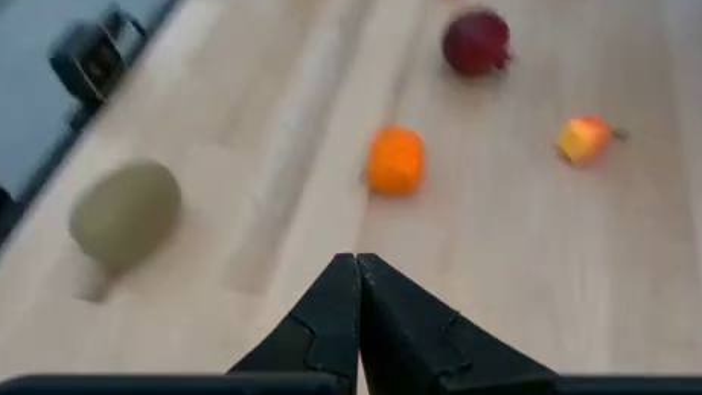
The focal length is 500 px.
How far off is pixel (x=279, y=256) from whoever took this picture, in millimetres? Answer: 305 mm
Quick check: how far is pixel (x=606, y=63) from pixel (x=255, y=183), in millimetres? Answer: 283 mm
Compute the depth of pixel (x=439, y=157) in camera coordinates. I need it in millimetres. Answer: 346 mm
